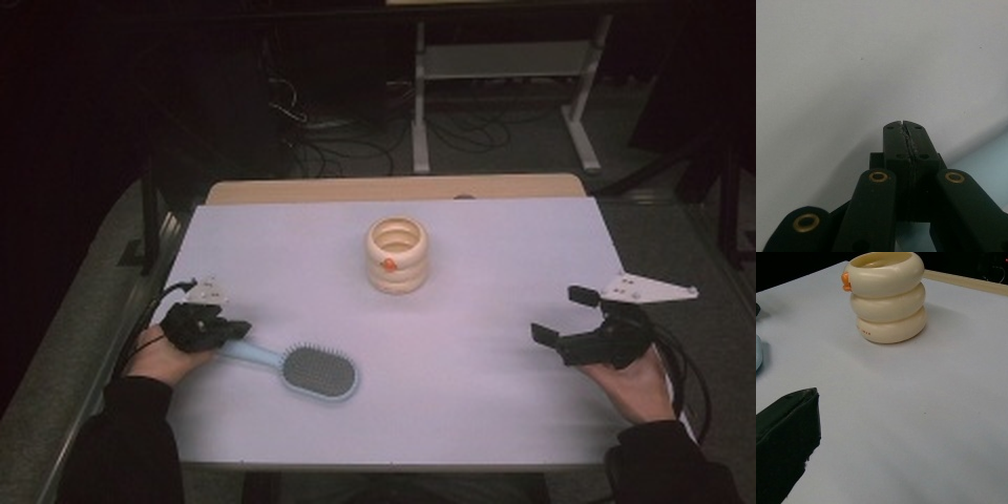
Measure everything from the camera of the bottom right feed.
the ringed holder at (888, 296) z distance from camera (centimeters): 27.0
the surface at (1006, 326) z distance from camera (centimeters): 30.0
the surface at (810, 431) z distance from camera (centimeters): 8.2
the surface at (924, 378) z distance from camera (centimeters): 25.5
the surface at (772, 437) z distance from camera (centimeters): 6.5
the surface at (956, 371) z distance from camera (centimeters): 25.4
depth to the surface at (880, 393) (centimeters): 25.0
3D dist the ringed holder at (888, 296) to the surface at (924, 378) (centimeters): 10.5
